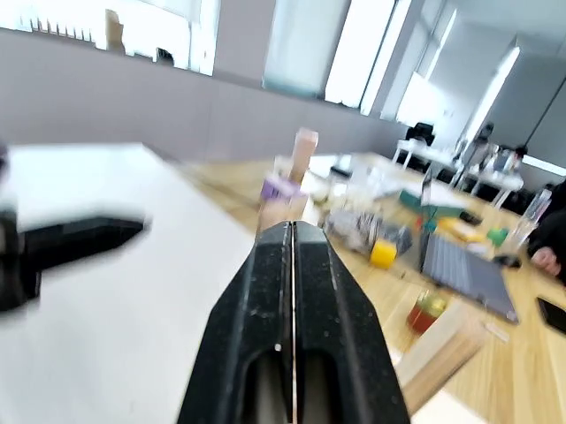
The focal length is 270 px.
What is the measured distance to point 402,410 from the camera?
0.156 feet

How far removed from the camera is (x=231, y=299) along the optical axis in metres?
0.06

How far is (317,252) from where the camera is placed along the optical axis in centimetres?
7.2

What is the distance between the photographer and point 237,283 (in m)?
0.07

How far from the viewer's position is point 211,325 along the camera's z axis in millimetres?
60

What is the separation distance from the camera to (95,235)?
18.9cm

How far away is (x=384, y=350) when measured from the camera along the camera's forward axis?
0.06m

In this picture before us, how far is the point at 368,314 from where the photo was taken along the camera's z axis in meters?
0.06
